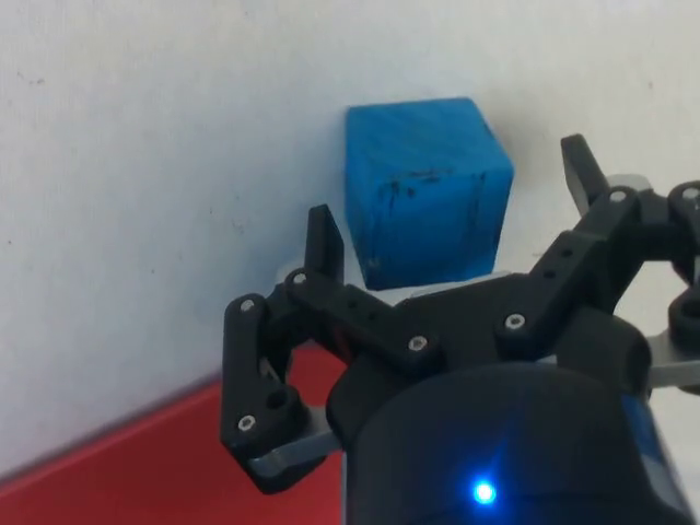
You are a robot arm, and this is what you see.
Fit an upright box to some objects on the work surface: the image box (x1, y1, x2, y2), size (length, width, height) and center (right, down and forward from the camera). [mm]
blue wooden cube: [346, 98, 514, 290]; [50, 49, 48]; [24, -27, 248] mm

